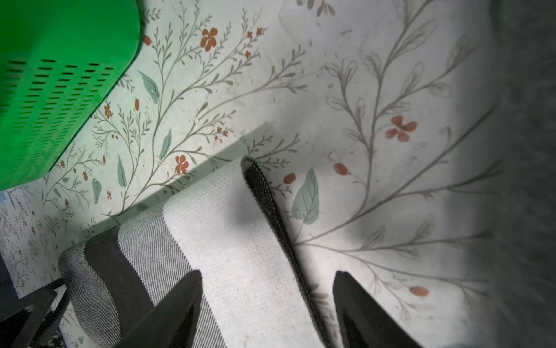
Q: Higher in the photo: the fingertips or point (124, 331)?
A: the fingertips
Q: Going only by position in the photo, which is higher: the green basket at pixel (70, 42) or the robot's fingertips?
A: the green basket at pixel (70, 42)
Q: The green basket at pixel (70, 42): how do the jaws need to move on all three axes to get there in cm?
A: left 12.8 cm, up 10.1 cm, forward 8.0 cm
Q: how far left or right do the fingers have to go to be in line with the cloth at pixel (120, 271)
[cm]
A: left 14.5 cm
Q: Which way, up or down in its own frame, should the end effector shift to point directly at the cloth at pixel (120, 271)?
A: down
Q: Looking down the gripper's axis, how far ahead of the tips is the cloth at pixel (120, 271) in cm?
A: 6.3 cm
